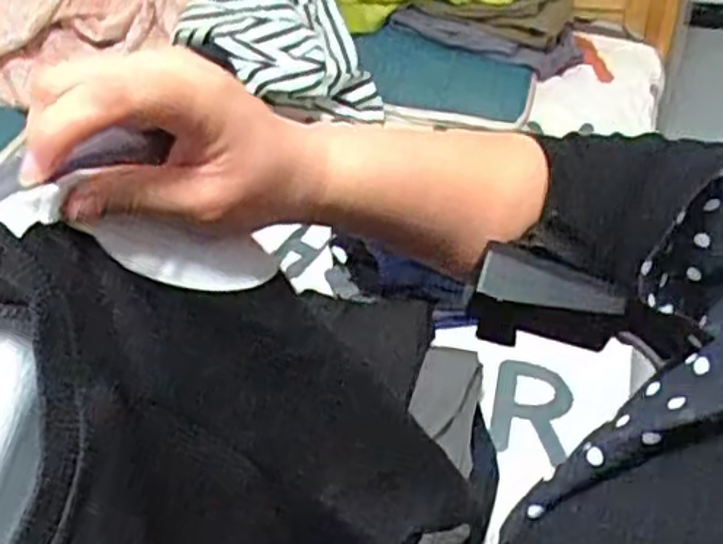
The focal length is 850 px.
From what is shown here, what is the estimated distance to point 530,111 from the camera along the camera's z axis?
5.634 ft

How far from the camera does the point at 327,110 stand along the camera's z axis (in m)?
1.443

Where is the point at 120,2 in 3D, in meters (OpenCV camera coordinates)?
(-0.409, -0.458, 1.411)

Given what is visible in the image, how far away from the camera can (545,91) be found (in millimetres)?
1662

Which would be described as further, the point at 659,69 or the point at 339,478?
the point at 659,69

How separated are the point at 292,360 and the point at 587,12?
62.33 inches

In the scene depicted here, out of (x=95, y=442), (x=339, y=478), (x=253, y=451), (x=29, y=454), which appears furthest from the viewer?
(x=339, y=478)

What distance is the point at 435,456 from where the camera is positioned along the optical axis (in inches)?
18.52

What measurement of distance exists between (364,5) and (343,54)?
99mm

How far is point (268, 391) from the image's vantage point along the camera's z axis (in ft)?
1.278

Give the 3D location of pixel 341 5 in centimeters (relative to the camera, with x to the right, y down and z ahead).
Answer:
(-3.5, -44.9, 142.0)

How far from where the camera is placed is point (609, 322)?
0.384 metres

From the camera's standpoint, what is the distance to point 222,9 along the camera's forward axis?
132.0cm

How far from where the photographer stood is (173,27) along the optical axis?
1.456m

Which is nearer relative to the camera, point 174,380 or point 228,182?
point 228,182

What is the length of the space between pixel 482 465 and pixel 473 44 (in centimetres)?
79.0

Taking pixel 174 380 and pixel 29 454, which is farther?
pixel 174 380

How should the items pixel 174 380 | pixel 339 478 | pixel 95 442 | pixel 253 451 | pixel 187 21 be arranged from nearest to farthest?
pixel 95 442 → pixel 174 380 → pixel 253 451 → pixel 339 478 → pixel 187 21

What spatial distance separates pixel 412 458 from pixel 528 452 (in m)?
0.702

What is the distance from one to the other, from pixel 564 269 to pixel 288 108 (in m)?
1.083

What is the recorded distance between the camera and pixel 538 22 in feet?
4.990

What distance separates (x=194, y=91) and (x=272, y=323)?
124 mm

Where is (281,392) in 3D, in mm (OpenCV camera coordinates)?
(-38, 56, 396)
